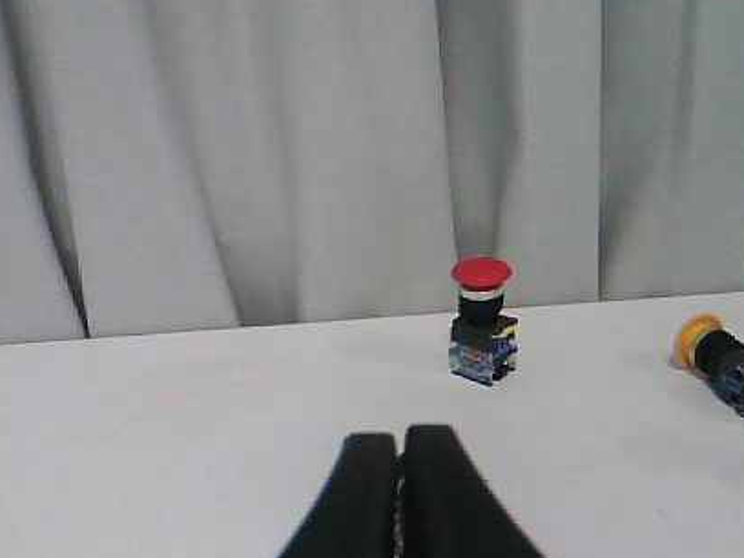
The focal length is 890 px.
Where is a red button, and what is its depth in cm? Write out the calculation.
Position in the image: (482, 272)
Opposite edges: (453, 274), (511, 274)
Size in the image = 511 - 453 = 58 px
True size ≈ 3.7 cm
Depth = focal length · true size / size in the image = 890 · 3.7 / 58 = 56.8 cm
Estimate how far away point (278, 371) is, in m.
0.61
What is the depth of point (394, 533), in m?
0.10
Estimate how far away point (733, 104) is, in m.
0.62
